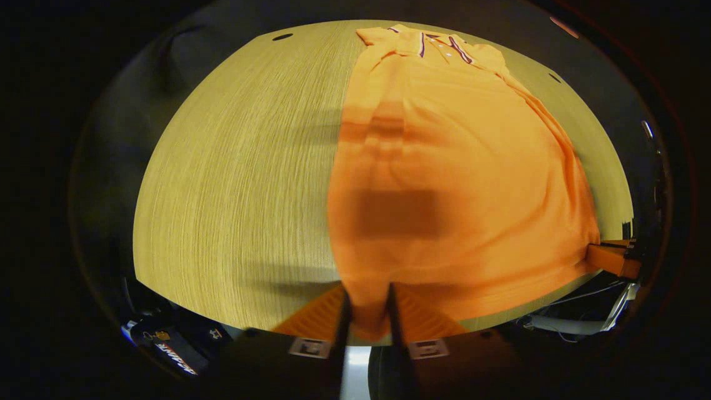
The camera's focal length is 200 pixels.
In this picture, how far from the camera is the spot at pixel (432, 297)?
It's about 0.133 metres away.
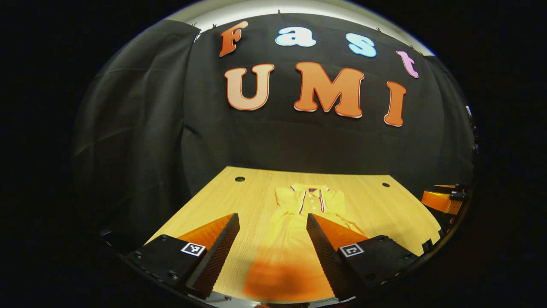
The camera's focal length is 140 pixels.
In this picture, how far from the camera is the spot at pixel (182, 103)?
It's about 0.694 metres away.
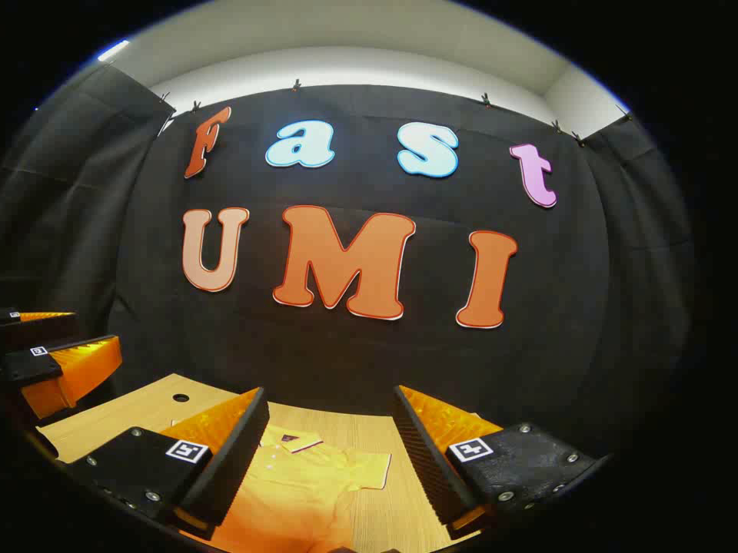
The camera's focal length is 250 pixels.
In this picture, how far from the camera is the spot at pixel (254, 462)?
It's about 0.329 metres away.
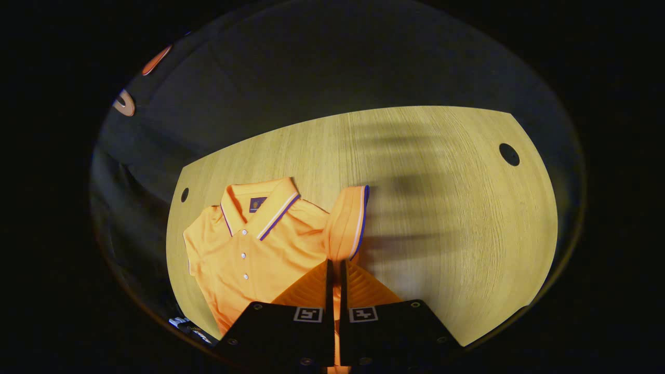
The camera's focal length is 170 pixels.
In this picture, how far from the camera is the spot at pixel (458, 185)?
It's about 0.190 metres away.
